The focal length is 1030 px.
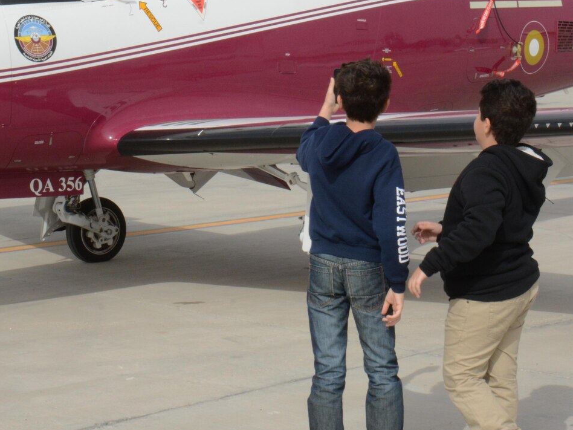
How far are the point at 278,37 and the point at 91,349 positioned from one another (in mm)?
2890

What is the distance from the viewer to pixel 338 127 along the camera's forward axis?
376cm

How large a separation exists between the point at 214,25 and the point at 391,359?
13.6ft

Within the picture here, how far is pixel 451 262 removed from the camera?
12.0 ft

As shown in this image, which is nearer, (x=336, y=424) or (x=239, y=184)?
(x=336, y=424)

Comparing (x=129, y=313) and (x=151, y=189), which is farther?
(x=151, y=189)

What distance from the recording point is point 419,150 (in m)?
6.92

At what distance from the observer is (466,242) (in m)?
3.65

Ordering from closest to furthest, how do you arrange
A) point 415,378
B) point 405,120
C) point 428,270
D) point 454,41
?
point 428,270 → point 415,378 → point 405,120 → point 454,41

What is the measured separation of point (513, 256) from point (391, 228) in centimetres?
49

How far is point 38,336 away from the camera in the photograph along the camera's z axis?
643 centimetres

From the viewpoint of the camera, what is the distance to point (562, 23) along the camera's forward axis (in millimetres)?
9806

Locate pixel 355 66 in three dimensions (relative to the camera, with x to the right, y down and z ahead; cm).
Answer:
(25, -55, 380)

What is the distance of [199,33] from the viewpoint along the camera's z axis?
24.1 feet

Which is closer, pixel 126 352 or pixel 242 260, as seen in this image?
pixel 126 352

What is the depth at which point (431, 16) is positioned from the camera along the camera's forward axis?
28.1 feet

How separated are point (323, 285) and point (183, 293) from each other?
4.00 metres

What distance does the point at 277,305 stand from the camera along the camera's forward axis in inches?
285

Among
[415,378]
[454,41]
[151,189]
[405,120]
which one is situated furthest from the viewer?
[151,189]

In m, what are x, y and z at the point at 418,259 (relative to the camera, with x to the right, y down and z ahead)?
(1.12, 0.37, 8.78)

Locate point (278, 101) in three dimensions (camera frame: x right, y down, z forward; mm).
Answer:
(-63, -872, 7899)

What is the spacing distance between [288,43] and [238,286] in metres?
1.88

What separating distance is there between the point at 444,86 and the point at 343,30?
128 cm
